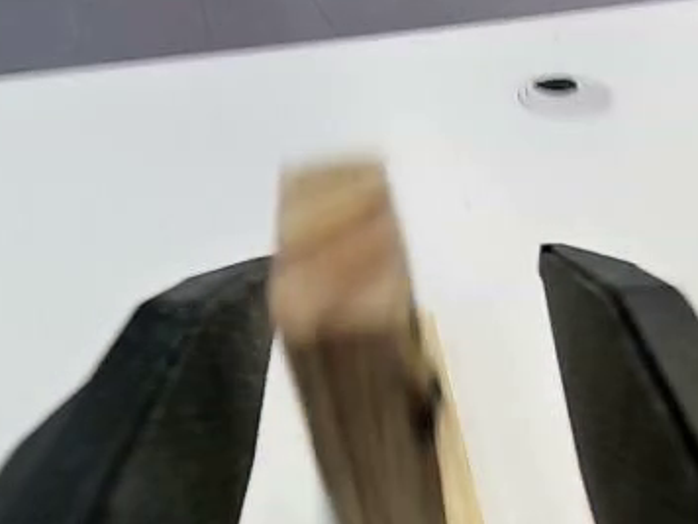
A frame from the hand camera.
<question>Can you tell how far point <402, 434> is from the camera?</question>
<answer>Close to 73 mm.</answer>
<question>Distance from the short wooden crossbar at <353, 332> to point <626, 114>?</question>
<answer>It's about 384 mm.</answer>
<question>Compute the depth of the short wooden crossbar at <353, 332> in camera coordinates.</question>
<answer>Maybe 64 mm.</answer>
